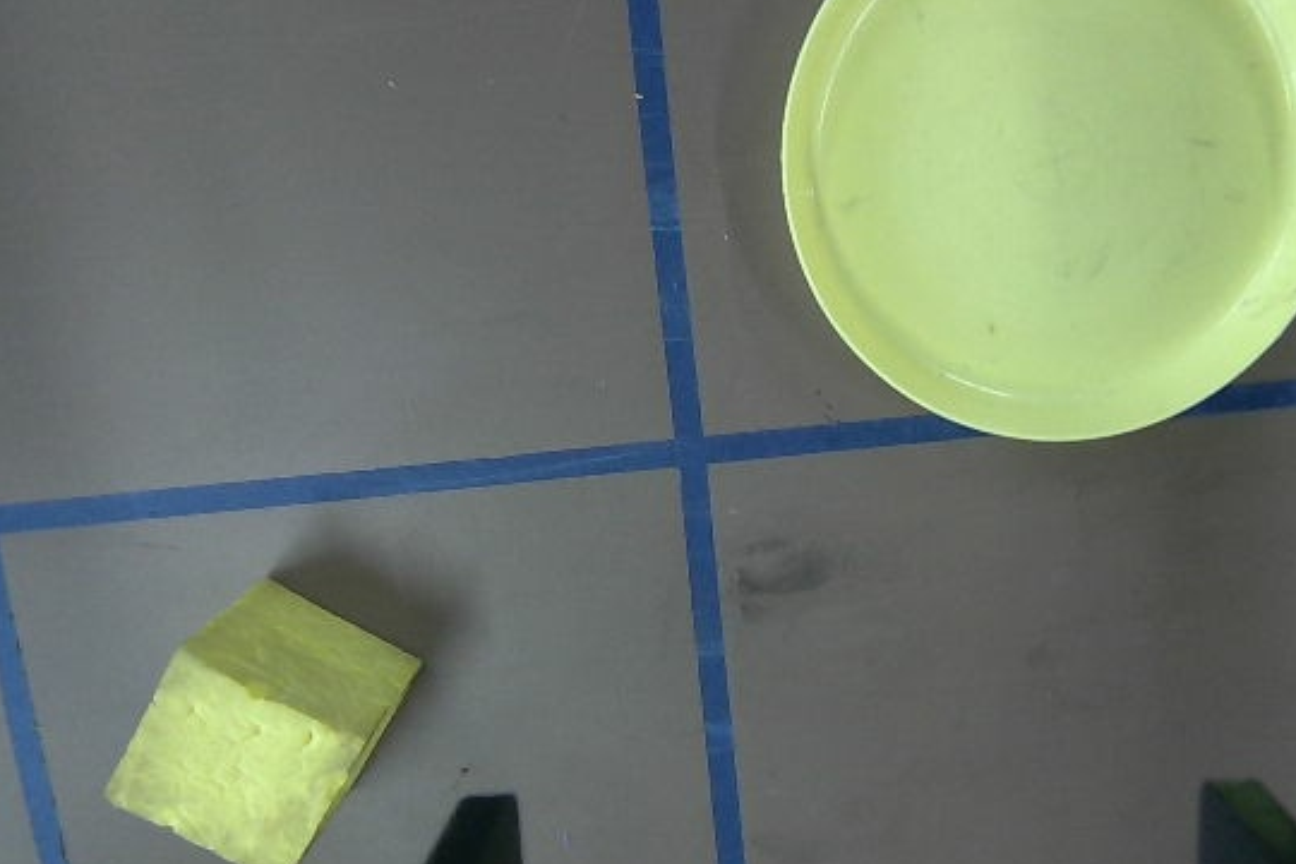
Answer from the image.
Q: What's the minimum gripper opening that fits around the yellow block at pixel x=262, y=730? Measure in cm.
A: Close to 6.4 cm.
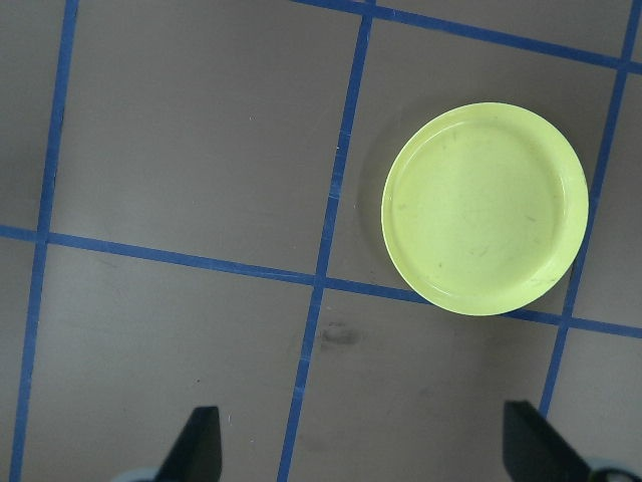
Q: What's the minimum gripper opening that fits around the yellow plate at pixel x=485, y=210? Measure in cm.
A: Close to 18.5 cm.
